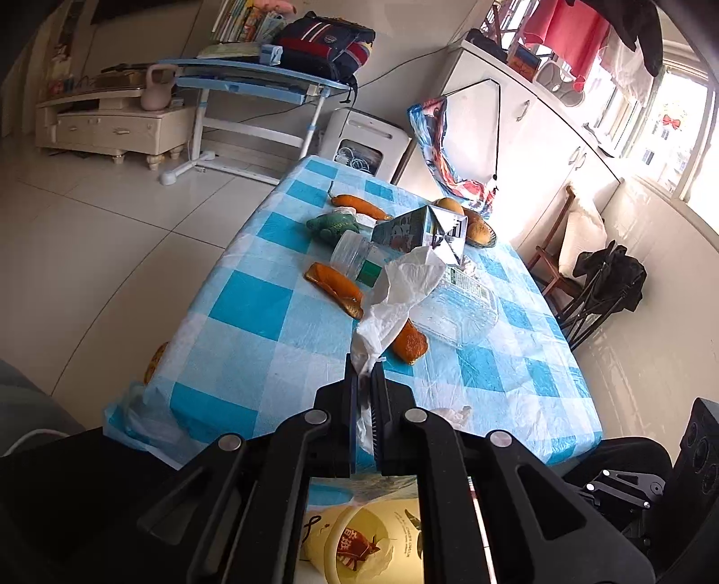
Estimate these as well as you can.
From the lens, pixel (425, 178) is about 1.163 m away.
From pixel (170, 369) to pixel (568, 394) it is 0.420 m.
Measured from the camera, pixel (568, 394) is 0.265 m away.
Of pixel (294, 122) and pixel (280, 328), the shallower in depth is pixel (280, 328).
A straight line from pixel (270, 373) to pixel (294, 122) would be 1.381 m long.
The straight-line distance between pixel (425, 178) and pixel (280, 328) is 1.165 m.
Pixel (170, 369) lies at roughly 0.141 m from the camera.
